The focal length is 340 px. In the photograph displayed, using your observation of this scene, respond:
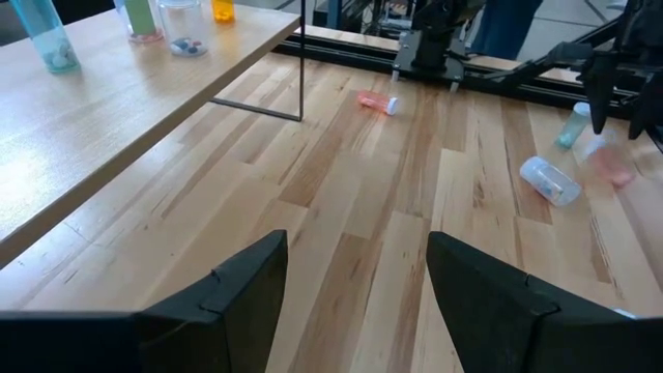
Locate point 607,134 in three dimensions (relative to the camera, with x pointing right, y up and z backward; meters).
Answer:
(0.428, 0.086, -0.518)

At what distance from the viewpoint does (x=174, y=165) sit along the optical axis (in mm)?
407

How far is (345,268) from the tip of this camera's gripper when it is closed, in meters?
0.213

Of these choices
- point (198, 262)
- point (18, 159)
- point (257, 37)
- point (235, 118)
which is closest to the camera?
point (18, 159)

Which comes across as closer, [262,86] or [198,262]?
[198,262]

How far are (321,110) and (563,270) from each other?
1.215ft

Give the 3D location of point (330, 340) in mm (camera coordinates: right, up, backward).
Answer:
(-2, -120, -267)

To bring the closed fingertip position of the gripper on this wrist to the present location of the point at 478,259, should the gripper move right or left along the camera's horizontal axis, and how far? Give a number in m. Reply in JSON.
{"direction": "right", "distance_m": 0.026}

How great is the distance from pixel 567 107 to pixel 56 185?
27.00 inches

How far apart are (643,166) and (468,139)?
240 millimetres

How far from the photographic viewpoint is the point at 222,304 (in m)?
0.061

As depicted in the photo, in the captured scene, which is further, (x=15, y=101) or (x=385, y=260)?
(x=385, y=260)

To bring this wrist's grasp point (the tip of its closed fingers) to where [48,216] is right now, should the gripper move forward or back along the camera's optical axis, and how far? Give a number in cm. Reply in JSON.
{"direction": "forward", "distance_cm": 5.3}

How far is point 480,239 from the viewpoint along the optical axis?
0.349 meters

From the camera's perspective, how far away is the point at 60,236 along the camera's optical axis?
32.1 cm

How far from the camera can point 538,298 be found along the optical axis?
64mm

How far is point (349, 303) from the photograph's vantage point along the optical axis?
0.953 ft

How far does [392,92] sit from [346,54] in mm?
136

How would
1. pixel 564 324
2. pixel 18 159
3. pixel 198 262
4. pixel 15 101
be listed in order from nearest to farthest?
pixel 564 324, pixel 18 159, pixel 15 101, pixel 198 262

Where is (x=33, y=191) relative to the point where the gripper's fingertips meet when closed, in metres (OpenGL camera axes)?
(-0.162, 0.018, -0.059)

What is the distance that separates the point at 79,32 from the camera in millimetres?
317

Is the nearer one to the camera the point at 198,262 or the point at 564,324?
the point at 564,324

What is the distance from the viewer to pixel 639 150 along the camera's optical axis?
48.9 centimetres

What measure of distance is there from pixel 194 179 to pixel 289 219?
0.422ft

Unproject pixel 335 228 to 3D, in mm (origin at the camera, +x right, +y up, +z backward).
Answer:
(2, -41, -350)

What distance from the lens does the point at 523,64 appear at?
1.824 ft

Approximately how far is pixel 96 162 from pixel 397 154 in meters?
0.341
